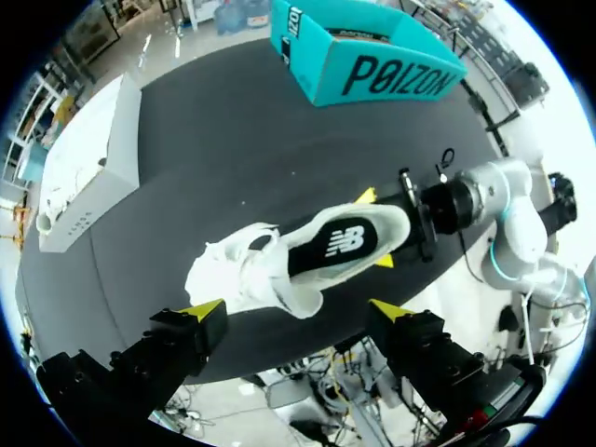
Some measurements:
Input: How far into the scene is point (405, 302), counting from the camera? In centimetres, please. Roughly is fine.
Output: It's 31 cm away.
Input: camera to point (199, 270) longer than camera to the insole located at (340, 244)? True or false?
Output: False
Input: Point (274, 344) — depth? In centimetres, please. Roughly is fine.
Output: It's 28 cm away.
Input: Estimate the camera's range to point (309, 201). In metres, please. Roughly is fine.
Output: About 0.30 m from the camera.
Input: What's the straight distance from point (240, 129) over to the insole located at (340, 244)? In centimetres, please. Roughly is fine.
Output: Around 25 cm, point to point.
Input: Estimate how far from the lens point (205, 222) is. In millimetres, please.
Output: Around 281 mm.
